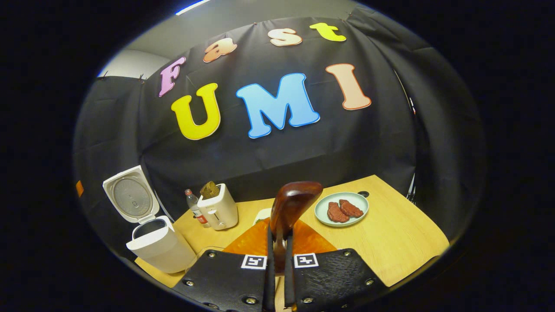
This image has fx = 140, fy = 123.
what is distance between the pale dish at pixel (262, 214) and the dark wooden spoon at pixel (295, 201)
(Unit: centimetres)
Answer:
I'd say 53.1 cm.
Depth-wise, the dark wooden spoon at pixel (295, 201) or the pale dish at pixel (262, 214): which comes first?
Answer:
The dark wooden spoon is closer.
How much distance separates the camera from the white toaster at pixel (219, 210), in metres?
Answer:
Around 0.474 m.
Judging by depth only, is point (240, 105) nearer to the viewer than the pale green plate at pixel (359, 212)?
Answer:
No
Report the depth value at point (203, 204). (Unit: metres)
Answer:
That's 0.462 m.
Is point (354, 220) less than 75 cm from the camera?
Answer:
Yes
